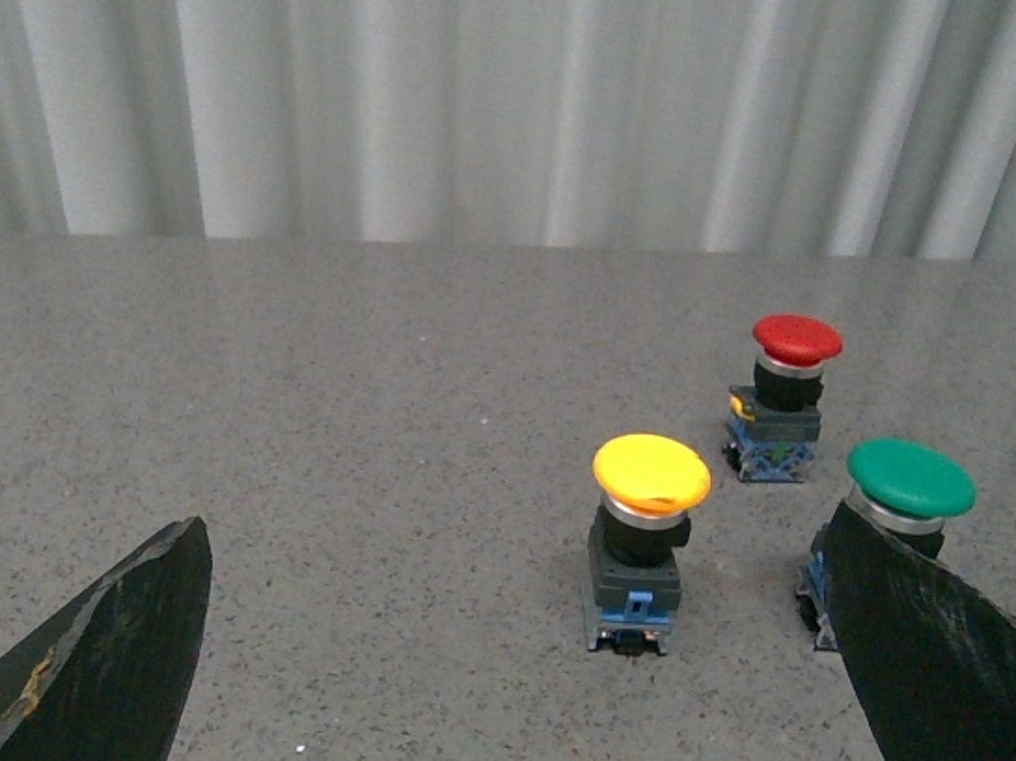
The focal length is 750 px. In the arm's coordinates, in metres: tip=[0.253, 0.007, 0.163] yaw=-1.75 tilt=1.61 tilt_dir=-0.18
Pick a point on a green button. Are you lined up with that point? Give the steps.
Green button: pixel (905, 510)
Going straight down, the gripper lands: below the picture
Offset right in the picture ≈ 0.144 m
Offset up in the picture ≈ 0.110 m
Picture right, in the arm's axes = (cos(yaw), sin(yaw)) = (cos(-1.75), sin(-1.75)) = (-0.178, -0.984)
Picture up, in the arm's axes = (-sin(yaw), cos(yaw)) = (0.984, -0.178)
Move = offset right × picture right + offset up × picture up = 0.144 × (-0.178, -0.984) + 0.110 × (0.984, -0.178) = (0.083, -0.161) m
Goal = tip + move = (0.253, 0.007) + (0.083, -0.161) = (0.336, -0.154) m
Length of the move = √(0.083² + (-0.161)²) = 0.181 m
Lined up (within 0.02 m)? 0.181 ≥ 0.02, so no
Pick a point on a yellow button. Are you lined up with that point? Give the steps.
Yellow button: pixel (644, 538)
Going straight down, the gripper lands: below the picture
Offset right in the picture ≈ 0.062 m
Offset up in the picture ≈ 0.116 m
Picture right, in the arm's axes = (cos(yaw), sin(yaw)) = (cos(-1.75), sin(-1.75)) = (-0.178, -0.984)
Picture up, in the arm's axes = (-sin(yaw), cos(yaw)) = (0.984, -0.178)
Move = offset right × picture right + offset up × picture up = 0.062 × (-0.178, -0.984) + 0.116 × (0.984, -0.178) = (0.103, -0.082) m
Goal = tip + move = (0.253, 0.007) + (0.103, -0.082) = (0.356, -0.075) m
Length of the move = √(0.103² + (-0.082)²) = 0.132 m
Lined up (within 0.02 m)? 0.132 ≥ 0.02, so no
